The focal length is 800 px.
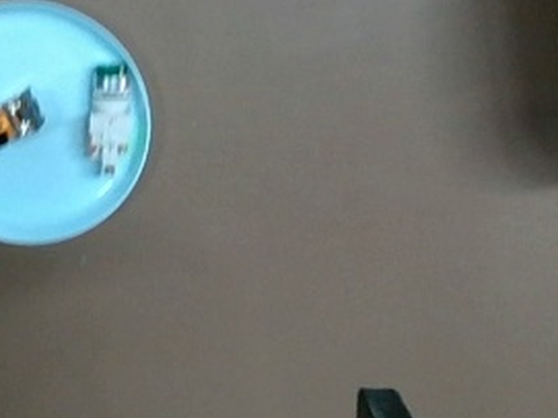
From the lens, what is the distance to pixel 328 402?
2.316ft

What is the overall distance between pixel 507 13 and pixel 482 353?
0.930 feet

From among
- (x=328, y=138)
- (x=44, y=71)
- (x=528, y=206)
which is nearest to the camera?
(x=44, y=71)

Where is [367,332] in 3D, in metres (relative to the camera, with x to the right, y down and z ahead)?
(0.070, 0.100, 0.690)

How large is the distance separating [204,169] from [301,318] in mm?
150

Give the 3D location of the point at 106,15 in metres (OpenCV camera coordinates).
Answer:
(-0.128, -0.144, 0.572)

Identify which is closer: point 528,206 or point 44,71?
point 44,71

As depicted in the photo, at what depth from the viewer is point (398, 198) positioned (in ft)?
2.15

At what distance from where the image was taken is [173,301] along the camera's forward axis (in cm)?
65.5

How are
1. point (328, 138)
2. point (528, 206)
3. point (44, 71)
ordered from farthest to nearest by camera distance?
point (528, 206) → point (328, 138) → point (44, 71)

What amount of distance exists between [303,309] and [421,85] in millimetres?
204

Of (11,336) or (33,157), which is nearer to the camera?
(33,157)

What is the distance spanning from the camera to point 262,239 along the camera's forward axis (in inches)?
25.57

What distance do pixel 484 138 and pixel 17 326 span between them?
1.319 feet

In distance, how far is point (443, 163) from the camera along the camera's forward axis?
0.65 meters

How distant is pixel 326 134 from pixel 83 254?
21.3 cm

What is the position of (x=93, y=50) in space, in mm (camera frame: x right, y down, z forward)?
(-138, -118, 576)

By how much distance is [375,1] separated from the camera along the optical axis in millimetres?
601

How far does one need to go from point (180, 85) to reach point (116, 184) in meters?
0.09

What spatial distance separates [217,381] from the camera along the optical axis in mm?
684

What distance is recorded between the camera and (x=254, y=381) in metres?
0.69

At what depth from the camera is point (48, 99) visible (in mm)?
584
